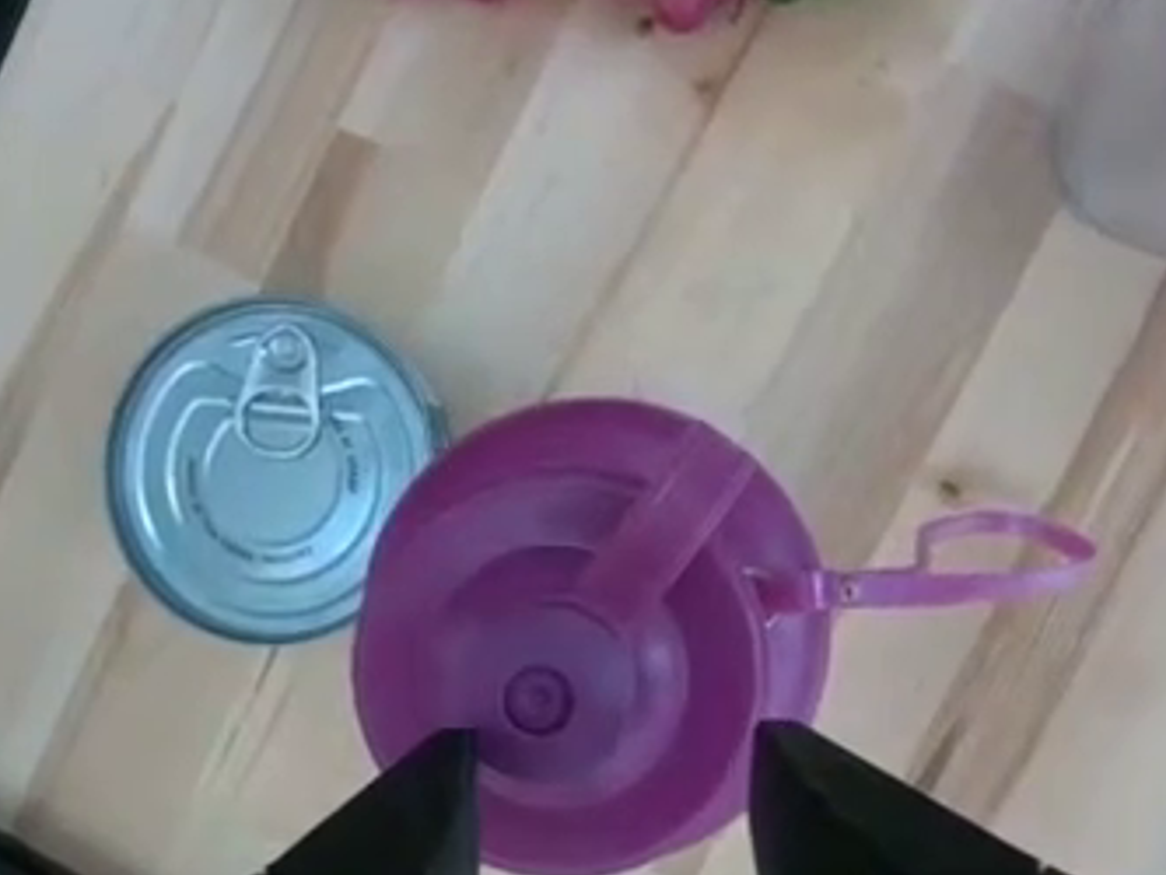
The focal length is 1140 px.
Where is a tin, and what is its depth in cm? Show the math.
Location: (274, 439)
Endpoints: (184, 614), (338, 311)
Size in pixels = √((338 - 184)² + (614 - 311)²) = 340 px
Actual size ≈ 8.4 cm
Depth = focal length × actual size / size in pixels = 1140 × 8.4 / 340 = 28.2 cm
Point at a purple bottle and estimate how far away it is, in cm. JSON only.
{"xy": [600, 589], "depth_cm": 11.6}
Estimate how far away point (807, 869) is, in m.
0.090
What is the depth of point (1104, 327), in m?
0.282
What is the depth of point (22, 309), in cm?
31.8
